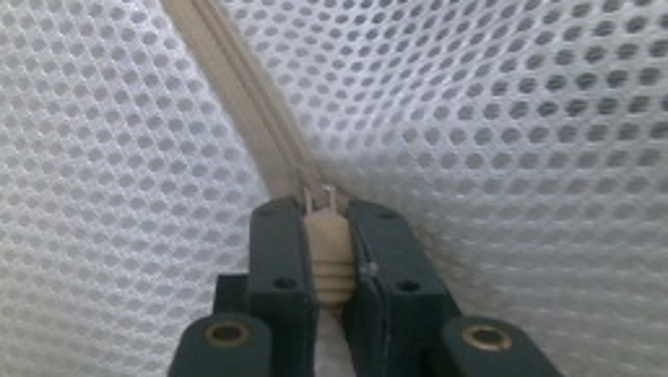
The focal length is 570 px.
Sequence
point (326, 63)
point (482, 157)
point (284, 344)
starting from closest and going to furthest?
point (284, 344), point (482, 157), point (326, 63)

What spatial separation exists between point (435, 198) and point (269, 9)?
54 millimetres

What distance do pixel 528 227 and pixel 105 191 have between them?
75 millimetres

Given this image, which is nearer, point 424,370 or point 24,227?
point 424,370

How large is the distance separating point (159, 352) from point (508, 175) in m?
0.071

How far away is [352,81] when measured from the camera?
0.113m

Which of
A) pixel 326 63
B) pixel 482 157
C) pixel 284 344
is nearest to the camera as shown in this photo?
pixel 284 344

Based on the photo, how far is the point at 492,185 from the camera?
0.310 feet

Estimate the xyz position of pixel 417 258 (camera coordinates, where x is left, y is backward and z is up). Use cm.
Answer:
(-1.2, -8.3, -1.0)

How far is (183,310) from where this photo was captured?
4.10 inches

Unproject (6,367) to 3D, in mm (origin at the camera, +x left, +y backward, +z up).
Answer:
(65, -104, -36)

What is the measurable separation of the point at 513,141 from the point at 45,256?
8.8cm

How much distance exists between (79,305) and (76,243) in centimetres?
1.2

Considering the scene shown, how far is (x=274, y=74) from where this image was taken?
4.41 inches

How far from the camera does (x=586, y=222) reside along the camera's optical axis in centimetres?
8.9

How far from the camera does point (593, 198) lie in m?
0.089

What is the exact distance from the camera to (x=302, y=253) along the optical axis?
0.274ft

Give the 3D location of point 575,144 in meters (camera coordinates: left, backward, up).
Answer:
(-0.036, -0.089, 0.007)

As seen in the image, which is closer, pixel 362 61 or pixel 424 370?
pixel 424 370

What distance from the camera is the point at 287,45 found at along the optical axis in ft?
0.379

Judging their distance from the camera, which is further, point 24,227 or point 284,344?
point 24,227

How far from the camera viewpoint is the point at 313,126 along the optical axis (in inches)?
4.30
